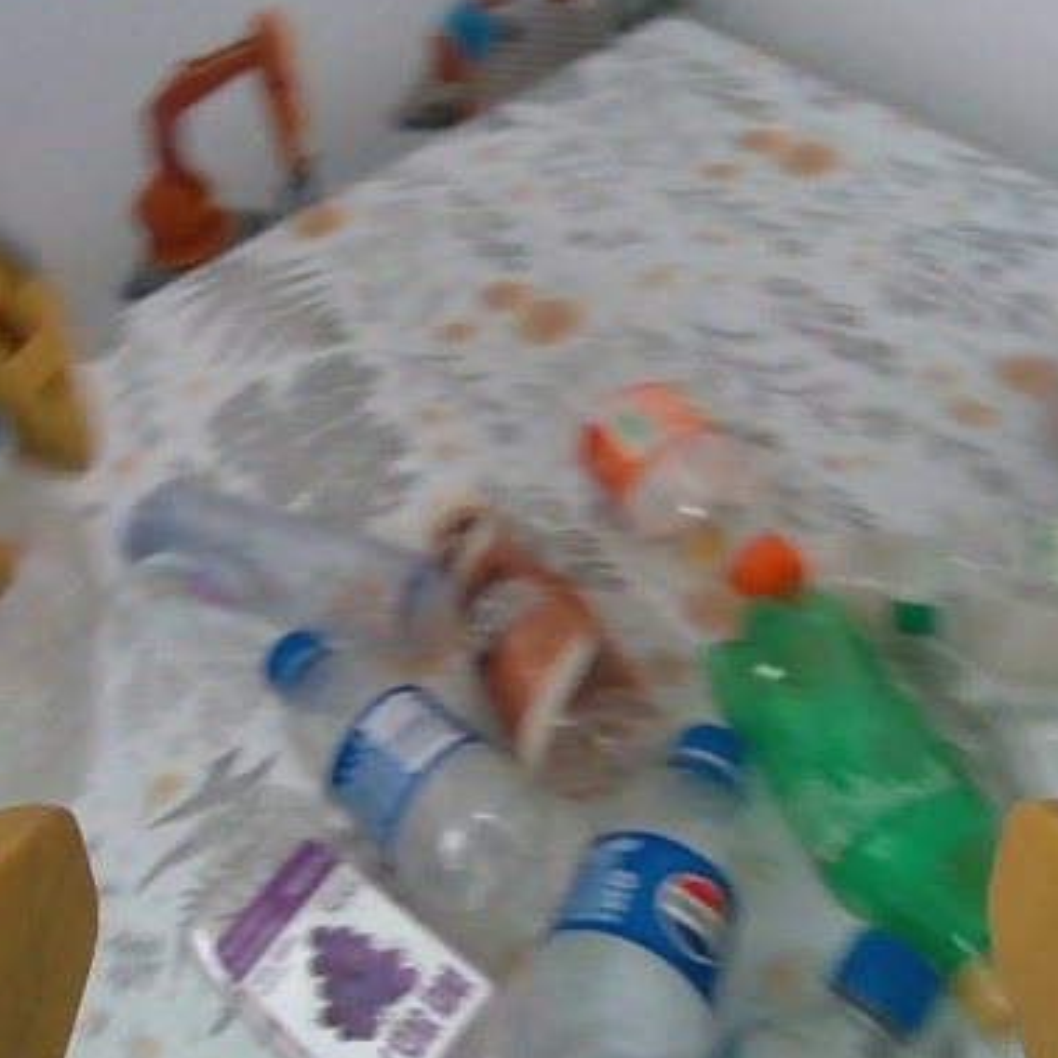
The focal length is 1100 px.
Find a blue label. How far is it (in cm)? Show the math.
Location: (649, 891)
Edge pixels: (579, 868), (728, 939)
Span in pixels = sqrt((728 - 579)^2 + (939 - 868)^2) = 165 px
Physical span: about 5.1 cm
Distance = focal length * physical span / span in pixels = 1100 * 5.1 / 165 = 34.0 cm
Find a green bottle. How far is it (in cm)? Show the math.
Location: (877, 796)
Edge pixels: (813, 857), (960, 759)
Span in pixels = sqrt((960 - 813)^2 + (857 - 759)^2) = 177 px
Physical span: about 5.9 cm
Distance = focal length * physical span / span in pixels = 1100 * 5.9 / 177 = 36.7 cm
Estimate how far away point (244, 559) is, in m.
0.512
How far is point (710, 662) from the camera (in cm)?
43.1
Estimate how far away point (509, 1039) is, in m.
0.348
